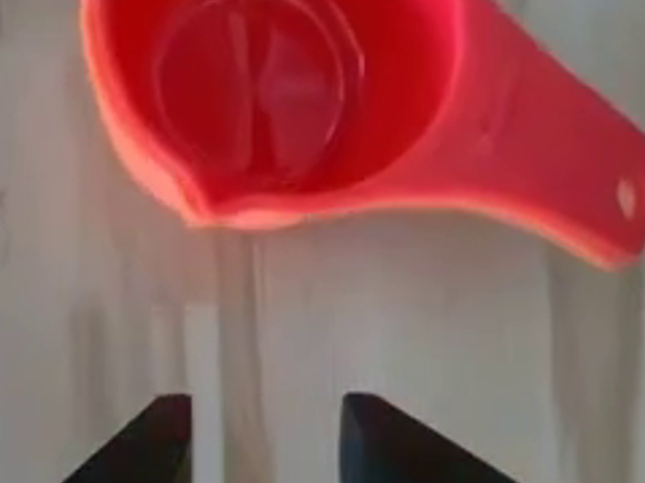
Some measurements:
What distance is the spot at (322, 446) from the camera at? Answer: 236 mm.
Next, the distance between the spot at (271, 263) and the spot at (322, 446). Answer: 51 mm.
Can you tell how far the spot at (209, 101) is from the camera? Answer: 233 mm.
What distance separates the spot at (271, 263) from the camera? Answer: 239 mm.
Guess how far the spot at (584, 349) is from the lens. Answer: 260 mm.
I'm wondering how far the spot at (201, 79) is from the spot at (584, 349). Answer: 132 mm.
Taking 96 mm as the threshold, is the spot at (66, 298) beyond it from the camera? Answer: Yes.
